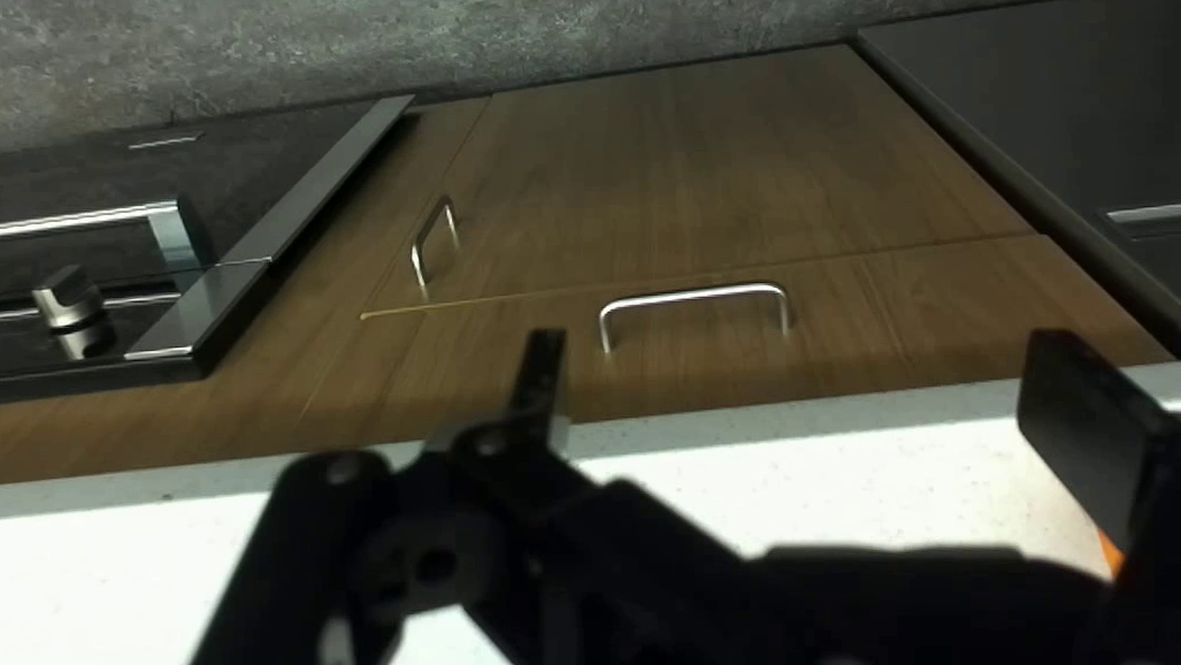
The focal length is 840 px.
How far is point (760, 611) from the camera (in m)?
0.077
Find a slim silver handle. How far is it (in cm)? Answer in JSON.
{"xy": [741, 289], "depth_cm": 46.6}
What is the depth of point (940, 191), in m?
0.612
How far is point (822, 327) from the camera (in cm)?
47.1
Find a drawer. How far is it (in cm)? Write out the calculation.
Pixel: (910, 318)
Endpoints: (331, 381), (1107, 296)
Size in pixels = √((1107 - 331)² + (381 - 296)²) = 781 px
Real size ≈ 43.8 cm
Distance = focal length · real size / size in pixels = 840 · 43.8 / 781 = 47.1 cm
